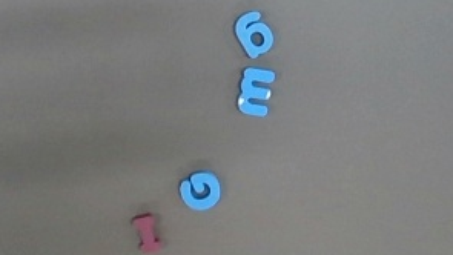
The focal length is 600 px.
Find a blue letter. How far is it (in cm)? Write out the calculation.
Location: (252, 91)
Opposite edges: (250, 113), (260, 70)
Size in pixels = sqrt((260 - 250)**2 + (113 - 70)**2) = 44 px
True size ~ 3.5 cm
Depth = focal length * true size / size in pixels = 600 * 3.5 / 44 = 47.7 cm
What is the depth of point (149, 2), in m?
0.446
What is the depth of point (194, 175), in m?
0.476
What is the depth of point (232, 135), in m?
0.473
